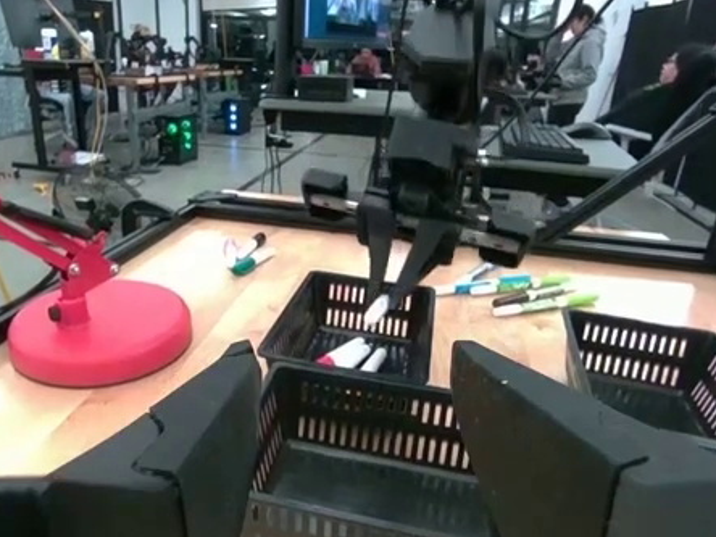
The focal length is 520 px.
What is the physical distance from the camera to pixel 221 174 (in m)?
3.393

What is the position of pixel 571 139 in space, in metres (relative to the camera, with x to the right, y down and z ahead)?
(0.461, -0.282, 1.191)

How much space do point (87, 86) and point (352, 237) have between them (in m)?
3.368

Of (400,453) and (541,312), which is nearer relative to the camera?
(400,453)

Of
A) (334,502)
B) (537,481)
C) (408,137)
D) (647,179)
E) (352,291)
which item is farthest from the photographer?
(647,179)

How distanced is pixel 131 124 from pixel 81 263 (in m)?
3.455

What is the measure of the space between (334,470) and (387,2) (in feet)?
3.396

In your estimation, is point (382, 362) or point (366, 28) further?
point (366, 28)

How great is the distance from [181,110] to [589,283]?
12.182 ft

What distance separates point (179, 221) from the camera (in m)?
0.736

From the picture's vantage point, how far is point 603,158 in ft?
3.486

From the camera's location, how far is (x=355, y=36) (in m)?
1.102

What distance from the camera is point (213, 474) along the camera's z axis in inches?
2.75

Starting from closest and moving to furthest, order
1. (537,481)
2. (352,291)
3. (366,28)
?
(537,481) → (352,291) → (366,28)

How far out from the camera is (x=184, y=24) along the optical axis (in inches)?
151.65

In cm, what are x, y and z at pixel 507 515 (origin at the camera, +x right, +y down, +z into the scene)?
(2.4, 4.0, 8.6)

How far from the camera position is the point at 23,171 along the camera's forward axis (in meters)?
3.311

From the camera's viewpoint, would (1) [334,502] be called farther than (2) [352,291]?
No

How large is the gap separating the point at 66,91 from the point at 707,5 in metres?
4.097

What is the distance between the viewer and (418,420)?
330 millimetres

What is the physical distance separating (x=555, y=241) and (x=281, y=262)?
1.230ft

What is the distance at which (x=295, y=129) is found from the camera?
1.136 meters

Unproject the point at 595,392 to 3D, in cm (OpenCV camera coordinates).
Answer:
(18.6, 9.8, 43.3)
